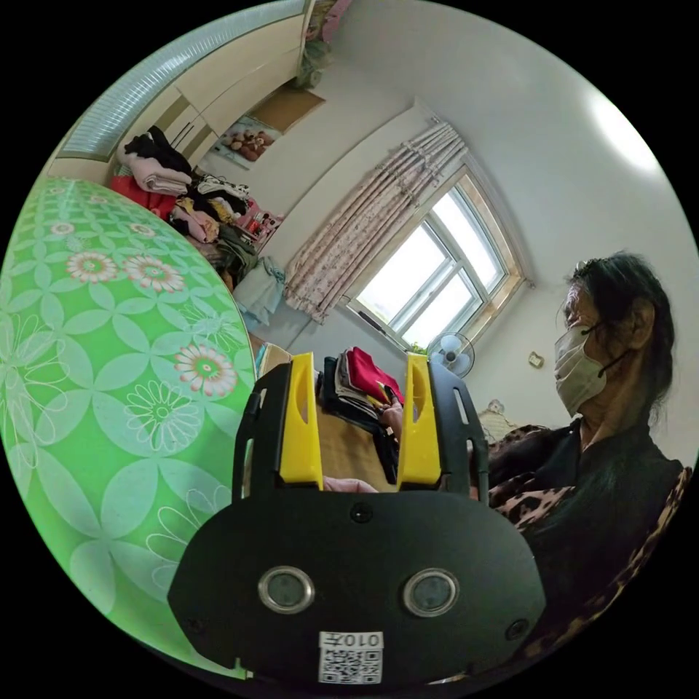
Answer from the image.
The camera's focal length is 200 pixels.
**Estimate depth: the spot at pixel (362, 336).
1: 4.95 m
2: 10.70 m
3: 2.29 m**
3: 2.29 m

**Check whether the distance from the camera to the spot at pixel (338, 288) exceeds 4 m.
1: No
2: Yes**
1: No

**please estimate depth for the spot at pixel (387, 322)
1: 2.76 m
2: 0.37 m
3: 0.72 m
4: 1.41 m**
1: 2.76 m

